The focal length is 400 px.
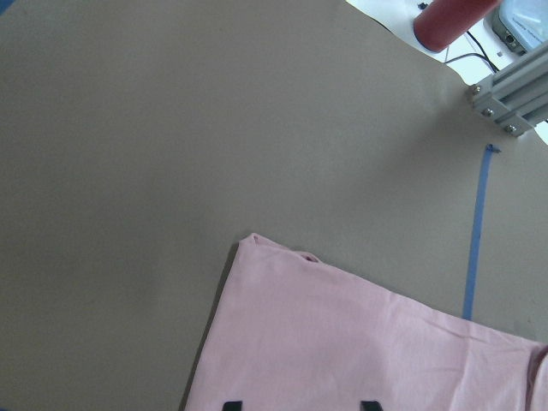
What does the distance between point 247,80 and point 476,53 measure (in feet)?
1.689

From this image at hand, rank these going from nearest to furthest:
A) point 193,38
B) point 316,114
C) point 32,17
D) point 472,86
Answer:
1. point 32,17
2. point 193,38
3. point 316,114
4. point 472,86

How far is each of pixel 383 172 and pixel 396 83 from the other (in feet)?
0.330

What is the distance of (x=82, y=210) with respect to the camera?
231 millimetres

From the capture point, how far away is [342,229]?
301mm

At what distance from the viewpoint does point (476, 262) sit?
349 millimetres

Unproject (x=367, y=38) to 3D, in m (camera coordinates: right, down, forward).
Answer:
(0.089, -0.163, 0.381)

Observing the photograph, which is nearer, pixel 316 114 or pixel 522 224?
pixel 316 114

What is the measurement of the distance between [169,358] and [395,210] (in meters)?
0.207

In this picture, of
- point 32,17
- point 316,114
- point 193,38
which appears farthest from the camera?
point 316,114

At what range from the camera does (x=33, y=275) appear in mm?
212

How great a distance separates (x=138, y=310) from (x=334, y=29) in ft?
0.964

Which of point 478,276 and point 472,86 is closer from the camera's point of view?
point 478,276

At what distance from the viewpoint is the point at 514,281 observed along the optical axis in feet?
1.187

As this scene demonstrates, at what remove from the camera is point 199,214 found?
0.852 ft

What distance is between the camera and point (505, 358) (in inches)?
13.01

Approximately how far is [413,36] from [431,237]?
0.389 meters

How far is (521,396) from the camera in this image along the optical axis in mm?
326

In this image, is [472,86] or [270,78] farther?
[472,86]

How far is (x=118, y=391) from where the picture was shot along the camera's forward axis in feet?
0.693

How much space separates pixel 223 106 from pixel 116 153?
8.6 cm

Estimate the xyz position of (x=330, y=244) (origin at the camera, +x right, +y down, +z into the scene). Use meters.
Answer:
(0.042, 0.027, 0.294)

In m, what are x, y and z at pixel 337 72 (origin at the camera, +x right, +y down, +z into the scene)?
(0.056, -0.119, 0.350)
